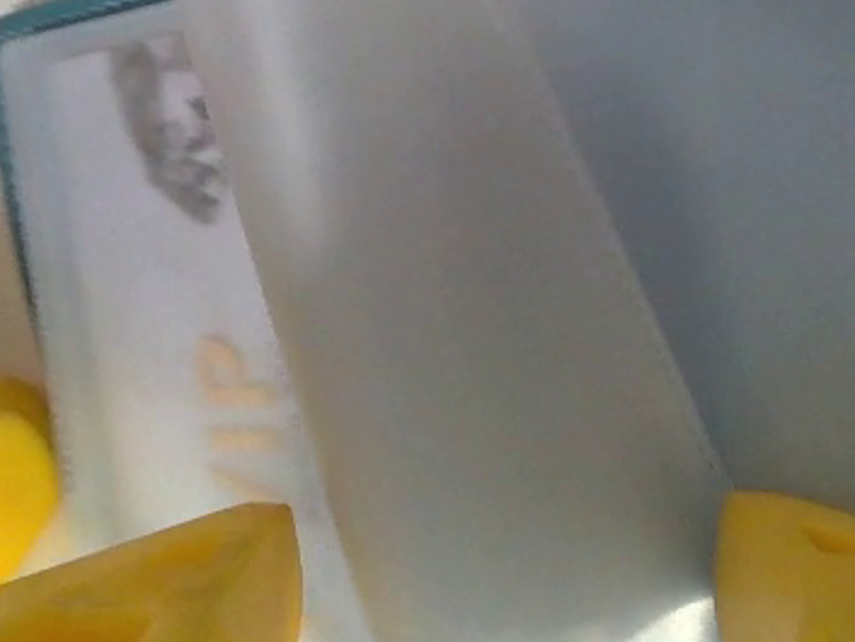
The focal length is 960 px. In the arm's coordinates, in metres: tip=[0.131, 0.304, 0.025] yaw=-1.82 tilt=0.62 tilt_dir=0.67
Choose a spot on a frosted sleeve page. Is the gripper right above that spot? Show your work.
Frosted sleeve page: at (437, 337)
Spot straight below the gripper: (521, 537)
Gap right in the image ≈ -0.009 m
Gap up in the image ≈ 0.019 m
Image right, in the arm's axes = (cos(yaw), sin(yaw)) = (cos(-1.82), sin(-1.82)) = (-0.247, -0.969)
Image up, in the arm's axes = (-sin(yaw), cos(yaw)) = (0.969, -0.247)
Move = gap right · image right + gap up · image up = -0.009 · (-0.247, -0.969) + 0.019 · (0.969, -0.247) = (0.021, 0.004) m
Target = tip + move = (0.131, 0.304) + (0.021, 0.004) = (0.152, 0.308) m
Length of the move = √(0.021² + 0.004²) = 0.021 m
Lined up (within 0.02 m)? 0.021 ≥ 0.02, so no
